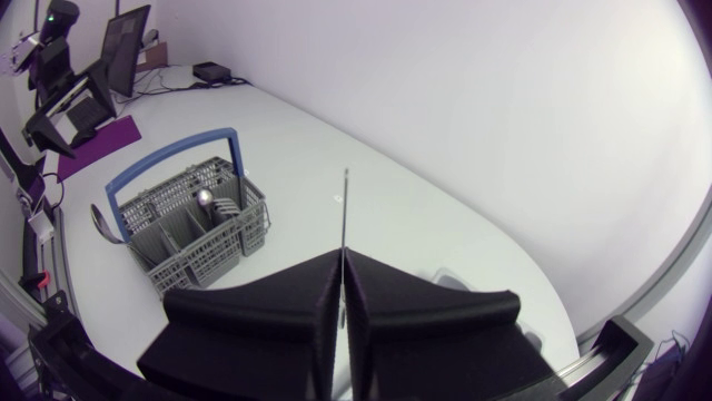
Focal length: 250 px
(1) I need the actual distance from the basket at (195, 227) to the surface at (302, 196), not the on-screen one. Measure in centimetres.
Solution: They're about 26.9 centimetres apart.
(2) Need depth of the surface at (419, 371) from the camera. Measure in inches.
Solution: It's about 1.3 inches away.
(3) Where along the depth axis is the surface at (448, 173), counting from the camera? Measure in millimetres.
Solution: Roughly 684 millimetres.
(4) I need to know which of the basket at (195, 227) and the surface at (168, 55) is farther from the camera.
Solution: The surface at (168, 55) is deeper.
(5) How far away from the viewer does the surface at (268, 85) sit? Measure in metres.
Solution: Approximately 0.980 metres.
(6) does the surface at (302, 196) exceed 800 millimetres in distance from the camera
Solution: no
